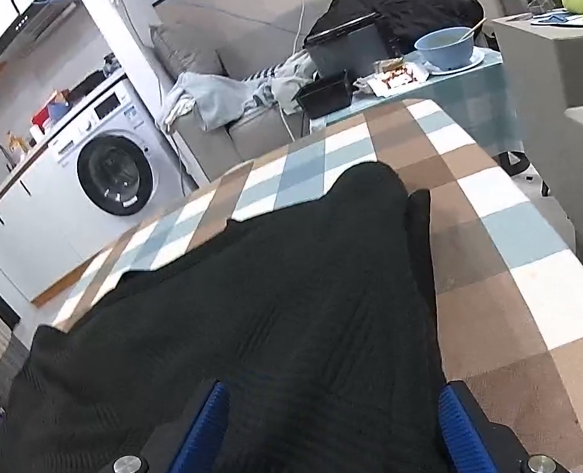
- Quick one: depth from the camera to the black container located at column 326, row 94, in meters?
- 1.116 m
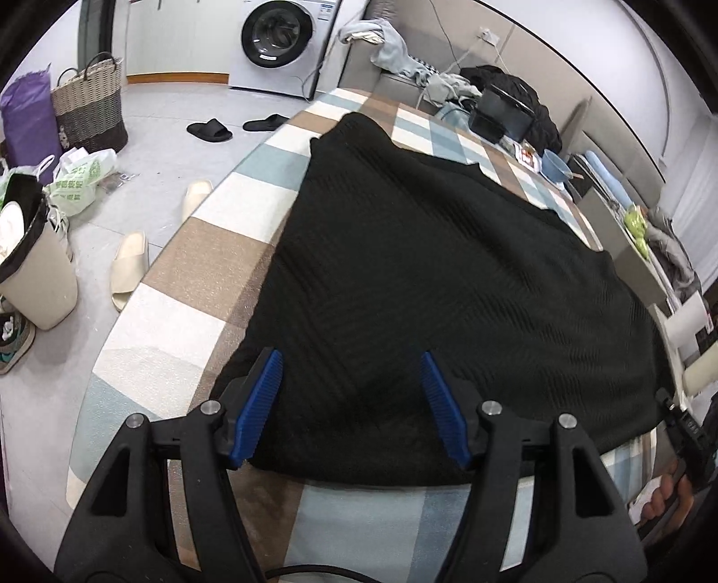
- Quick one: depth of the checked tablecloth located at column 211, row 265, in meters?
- 0.186 m
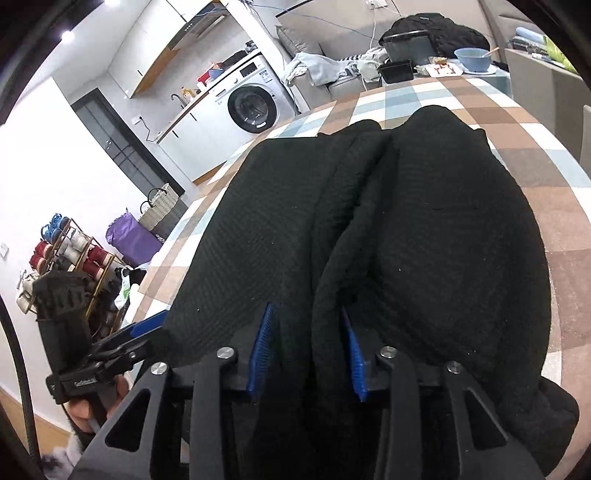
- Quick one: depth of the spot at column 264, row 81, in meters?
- 1.615 m
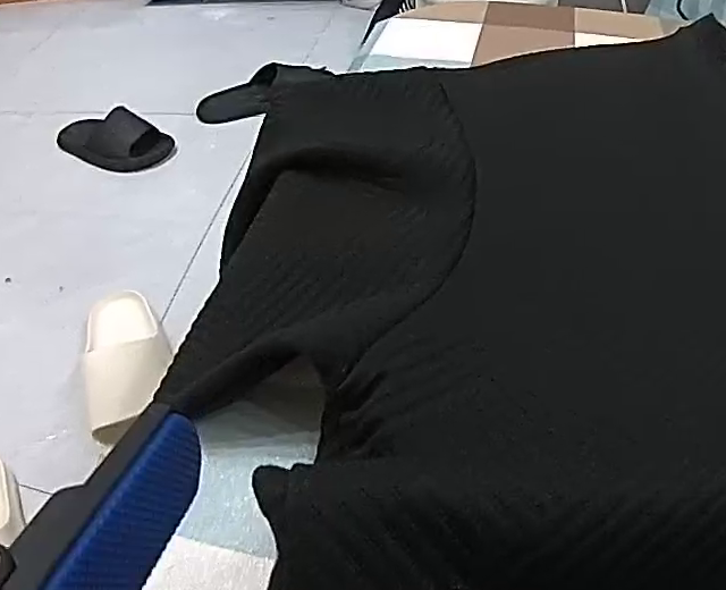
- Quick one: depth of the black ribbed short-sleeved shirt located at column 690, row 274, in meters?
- 0.260 m
